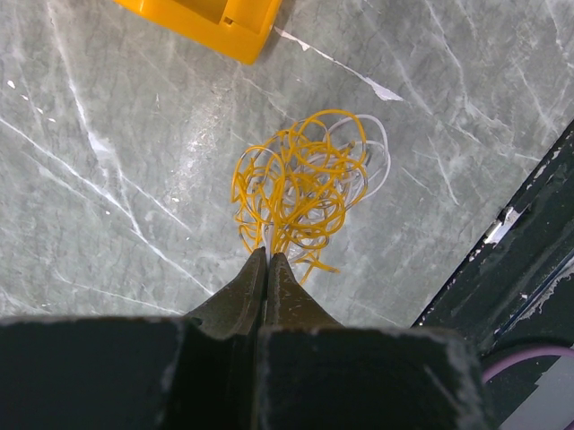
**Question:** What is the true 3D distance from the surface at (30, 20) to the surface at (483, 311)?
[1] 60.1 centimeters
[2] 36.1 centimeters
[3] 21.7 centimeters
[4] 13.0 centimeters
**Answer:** 2

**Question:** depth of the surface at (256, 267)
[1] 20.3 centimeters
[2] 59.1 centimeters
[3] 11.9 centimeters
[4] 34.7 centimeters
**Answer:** 3

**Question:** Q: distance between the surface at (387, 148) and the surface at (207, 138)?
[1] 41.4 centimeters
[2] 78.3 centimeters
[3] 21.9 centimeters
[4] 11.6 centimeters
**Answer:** 4

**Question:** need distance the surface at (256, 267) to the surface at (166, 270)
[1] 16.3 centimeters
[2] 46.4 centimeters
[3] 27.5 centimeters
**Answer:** 1

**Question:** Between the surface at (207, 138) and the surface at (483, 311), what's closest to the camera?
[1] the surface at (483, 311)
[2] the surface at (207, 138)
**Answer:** 2

